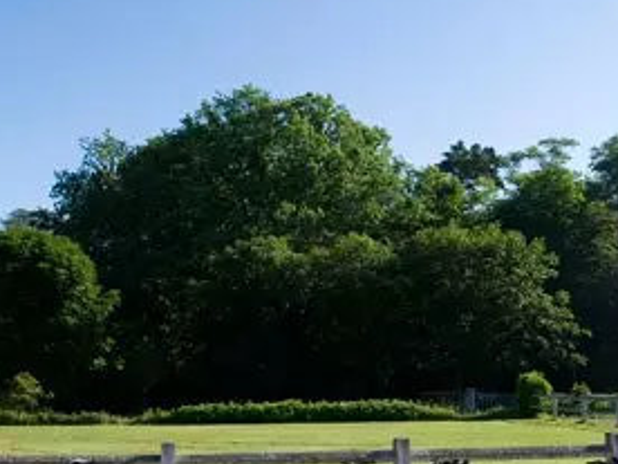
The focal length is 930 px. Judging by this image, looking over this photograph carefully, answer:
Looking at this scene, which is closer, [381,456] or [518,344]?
[381,456]

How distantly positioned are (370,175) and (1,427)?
27.0 metres

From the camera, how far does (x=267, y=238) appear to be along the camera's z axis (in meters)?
46.2

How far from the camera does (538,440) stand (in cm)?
2430

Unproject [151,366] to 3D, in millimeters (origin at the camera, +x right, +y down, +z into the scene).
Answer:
(-7537, 6417, 43455)

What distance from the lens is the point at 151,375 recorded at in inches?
1704

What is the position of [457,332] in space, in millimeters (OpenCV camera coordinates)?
(6977, 4792, 44163)

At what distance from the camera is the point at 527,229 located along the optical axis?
2196 inches

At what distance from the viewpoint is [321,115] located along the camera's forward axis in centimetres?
5393

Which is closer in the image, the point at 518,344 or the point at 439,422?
the point at 439,422

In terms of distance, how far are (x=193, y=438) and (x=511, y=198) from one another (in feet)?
121

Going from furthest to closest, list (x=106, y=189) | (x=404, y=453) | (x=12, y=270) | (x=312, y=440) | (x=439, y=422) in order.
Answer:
(x=106, y=189) → (x=12, y=270) → (x=439, y=422) → (x=312, y=440) → (x=404, y=453)

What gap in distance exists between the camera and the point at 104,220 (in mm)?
52506

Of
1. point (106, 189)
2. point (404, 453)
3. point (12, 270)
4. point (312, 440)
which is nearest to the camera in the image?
point (404, 453)

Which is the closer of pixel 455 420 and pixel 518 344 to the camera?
pixel 455 420

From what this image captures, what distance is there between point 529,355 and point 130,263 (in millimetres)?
21217

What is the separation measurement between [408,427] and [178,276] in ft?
64.3

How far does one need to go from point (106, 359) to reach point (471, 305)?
1754 centimetres

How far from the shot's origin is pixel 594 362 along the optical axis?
53.7 meters

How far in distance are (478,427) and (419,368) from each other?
14739mm

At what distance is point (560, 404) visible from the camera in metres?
35.5

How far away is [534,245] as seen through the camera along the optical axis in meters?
47.0

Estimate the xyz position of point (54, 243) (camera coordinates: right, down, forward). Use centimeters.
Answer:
(-1205, 54, 4311)
